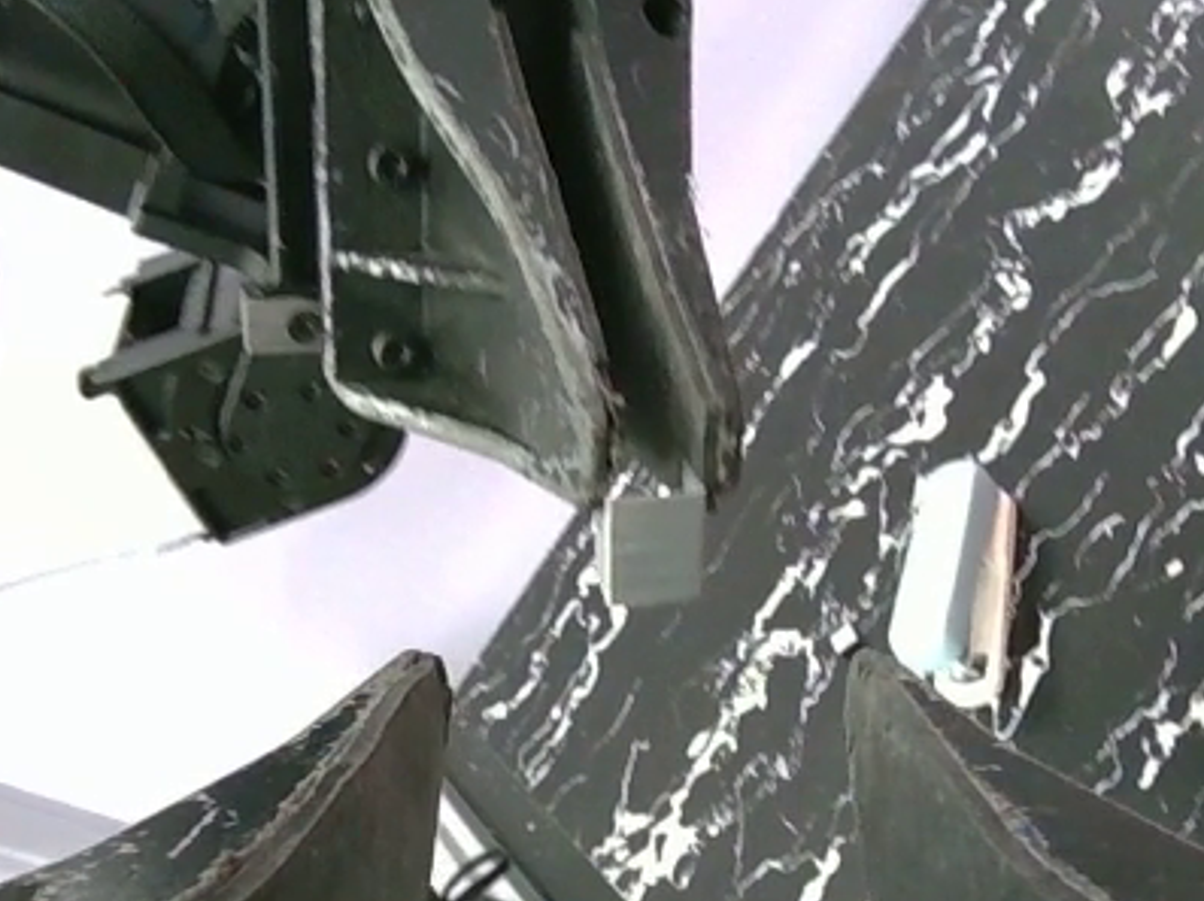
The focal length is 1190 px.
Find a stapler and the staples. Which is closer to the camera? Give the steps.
Stapler: at (956, 590), depth: about 48.8 cm
Staples: at (653, 544), depth: about 14.6 cm
Depths: 14.6 < 48.8
Closer: staples
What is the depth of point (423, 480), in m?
0.796
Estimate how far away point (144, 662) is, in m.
0.745
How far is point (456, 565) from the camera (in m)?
0.823
